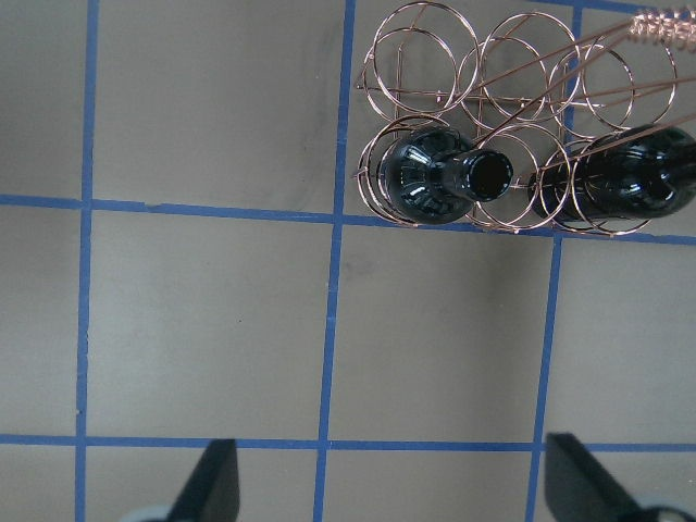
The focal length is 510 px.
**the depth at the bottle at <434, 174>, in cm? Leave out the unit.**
33.0

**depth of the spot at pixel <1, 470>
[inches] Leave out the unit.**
19.8

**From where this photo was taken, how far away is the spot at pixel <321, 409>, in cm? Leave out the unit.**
53.2

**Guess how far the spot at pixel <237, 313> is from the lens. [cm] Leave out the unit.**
51.4

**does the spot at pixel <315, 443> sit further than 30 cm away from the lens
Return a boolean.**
True

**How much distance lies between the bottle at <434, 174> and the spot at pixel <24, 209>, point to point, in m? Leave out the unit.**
0.397

